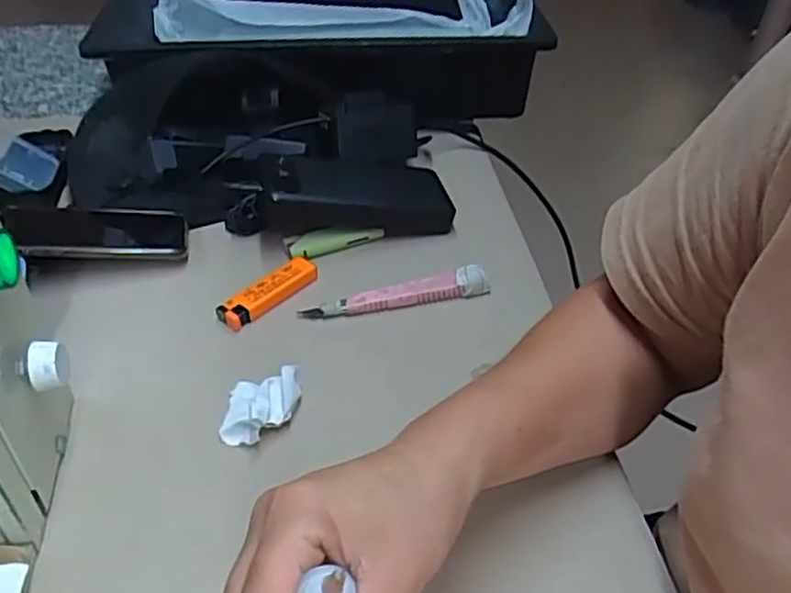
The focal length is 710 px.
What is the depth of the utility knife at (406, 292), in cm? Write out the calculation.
Edge pixels: (298, 314), (487, 278)
Real size across the view: about 14.0 cm
Size in pixels = sqrt((487 - 298)^2 + (314 - 278)^2) = 192 px
Distance from the camera = focal length * real size / size in pixels = 710 * 14.0 / 192 = 51.8 cm
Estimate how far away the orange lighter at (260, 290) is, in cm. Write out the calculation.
Edge pixels: (221, 322), (314, 264)
Real size across the view: about 8.0 cm
Size in pixels = sqrt((314 - 221)^2 + (322 - 264)^2) = 110 px
Distance from the camera = focal length * real size / size in pixels = 710 * 8.0 / 110 = 51.6 cm
